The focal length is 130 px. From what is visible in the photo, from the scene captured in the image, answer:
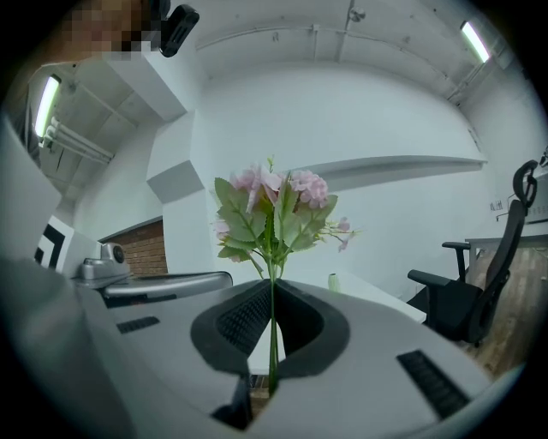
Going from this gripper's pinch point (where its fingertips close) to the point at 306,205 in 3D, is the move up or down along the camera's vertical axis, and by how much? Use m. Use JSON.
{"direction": "up", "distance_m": 0.065}

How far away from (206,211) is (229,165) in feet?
1.121

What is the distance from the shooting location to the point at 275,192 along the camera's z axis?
0.378 feet

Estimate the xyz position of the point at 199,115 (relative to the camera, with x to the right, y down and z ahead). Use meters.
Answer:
(-0.589, -0.800, 0.762)

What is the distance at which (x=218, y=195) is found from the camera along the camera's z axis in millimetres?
119

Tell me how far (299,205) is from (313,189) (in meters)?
0.020

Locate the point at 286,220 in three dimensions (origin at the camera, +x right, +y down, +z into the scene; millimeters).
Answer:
(10, 2, 116)

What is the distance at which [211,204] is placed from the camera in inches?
31.37

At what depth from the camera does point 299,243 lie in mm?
118

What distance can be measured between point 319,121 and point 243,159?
632 millimetres

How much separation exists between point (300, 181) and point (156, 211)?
4.264 ft

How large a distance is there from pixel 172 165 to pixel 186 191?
198mm

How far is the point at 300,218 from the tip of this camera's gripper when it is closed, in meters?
0.062

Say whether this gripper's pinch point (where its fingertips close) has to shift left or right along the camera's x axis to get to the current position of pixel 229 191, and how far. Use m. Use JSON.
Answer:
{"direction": "left", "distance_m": 0.035}

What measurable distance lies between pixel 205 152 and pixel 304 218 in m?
0.994

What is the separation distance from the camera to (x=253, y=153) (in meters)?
0.806

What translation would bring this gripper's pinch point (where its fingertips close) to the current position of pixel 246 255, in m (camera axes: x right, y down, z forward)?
(-0.022, -0.015, 0.020)

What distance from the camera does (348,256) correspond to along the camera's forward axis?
0.816 metres

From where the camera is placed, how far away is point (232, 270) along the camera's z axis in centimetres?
82.6

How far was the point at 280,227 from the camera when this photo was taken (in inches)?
4.56

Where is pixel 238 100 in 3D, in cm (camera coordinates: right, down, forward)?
(-32.6, -104.9, 89.7)

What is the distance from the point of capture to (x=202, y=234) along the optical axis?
2.423 feet
